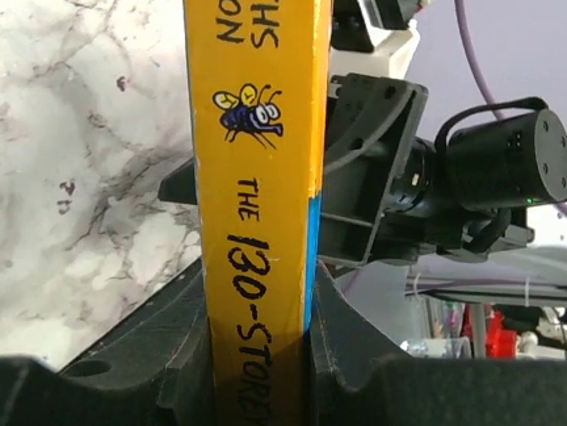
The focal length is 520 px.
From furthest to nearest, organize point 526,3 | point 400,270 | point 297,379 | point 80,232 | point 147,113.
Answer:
point 400,270 → point 526,3 → point 147,113 → point 80,232 → point 297,379

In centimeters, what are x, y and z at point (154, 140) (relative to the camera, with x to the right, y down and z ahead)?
(-9.0, -5.1, 35.8)

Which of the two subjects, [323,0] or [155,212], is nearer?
[323,0]

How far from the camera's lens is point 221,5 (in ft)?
0.240

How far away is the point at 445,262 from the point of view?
80.8 cm

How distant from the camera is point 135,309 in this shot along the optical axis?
1.119 ft

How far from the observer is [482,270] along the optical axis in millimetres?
769

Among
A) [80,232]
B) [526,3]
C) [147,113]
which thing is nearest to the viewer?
[80,232]

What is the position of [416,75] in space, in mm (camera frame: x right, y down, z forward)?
(191, -196, 729)

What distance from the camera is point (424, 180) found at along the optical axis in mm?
342

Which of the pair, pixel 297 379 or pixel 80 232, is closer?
pixel 297 379

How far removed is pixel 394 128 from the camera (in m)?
0.266

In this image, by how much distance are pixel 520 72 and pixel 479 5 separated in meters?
0.102

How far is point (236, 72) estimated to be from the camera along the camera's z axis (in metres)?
0.077

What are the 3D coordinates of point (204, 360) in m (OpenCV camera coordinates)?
(-0.015, 0.028, 0.097)

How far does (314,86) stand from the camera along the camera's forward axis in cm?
7.6

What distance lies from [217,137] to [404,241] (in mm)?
372

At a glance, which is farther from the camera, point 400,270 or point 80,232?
point 400,270

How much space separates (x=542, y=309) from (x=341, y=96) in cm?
126.8

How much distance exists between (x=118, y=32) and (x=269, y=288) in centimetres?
28.9

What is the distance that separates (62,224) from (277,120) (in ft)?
0.825

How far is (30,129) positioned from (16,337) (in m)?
0.111

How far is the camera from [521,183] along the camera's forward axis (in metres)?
0.300
